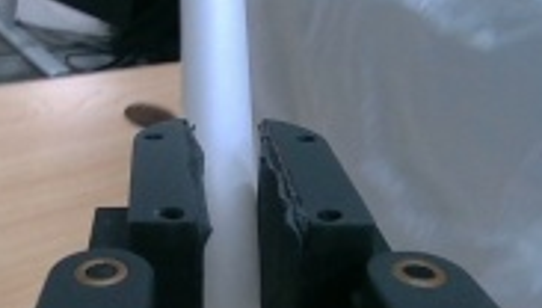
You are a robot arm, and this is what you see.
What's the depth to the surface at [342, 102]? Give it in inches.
7.7 in

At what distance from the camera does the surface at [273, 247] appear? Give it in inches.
3.8 in

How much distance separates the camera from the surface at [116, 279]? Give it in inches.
2.9 in

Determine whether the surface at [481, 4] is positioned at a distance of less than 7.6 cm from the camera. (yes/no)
No

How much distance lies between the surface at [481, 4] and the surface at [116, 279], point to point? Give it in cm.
13.0 cm

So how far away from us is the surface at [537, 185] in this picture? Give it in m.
0.183 m

